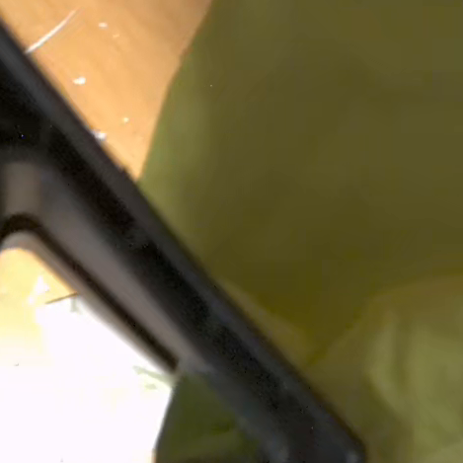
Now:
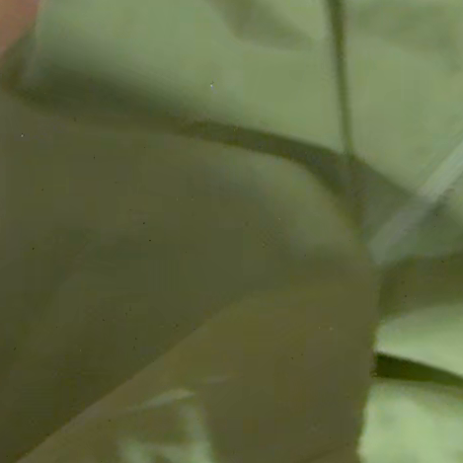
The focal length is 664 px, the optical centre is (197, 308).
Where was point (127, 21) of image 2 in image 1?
out of view
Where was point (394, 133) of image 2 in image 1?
out of view
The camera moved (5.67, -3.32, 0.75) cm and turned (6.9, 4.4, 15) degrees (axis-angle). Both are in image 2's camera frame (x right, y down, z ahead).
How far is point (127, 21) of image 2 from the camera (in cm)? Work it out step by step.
Match in image 1: out of view, so can't triangulate
Estimated depth: about 26.5 cm
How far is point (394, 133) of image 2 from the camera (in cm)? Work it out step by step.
Match in image 1: out of view, so can't triangulate
Estimated depth: about 26.5 cm
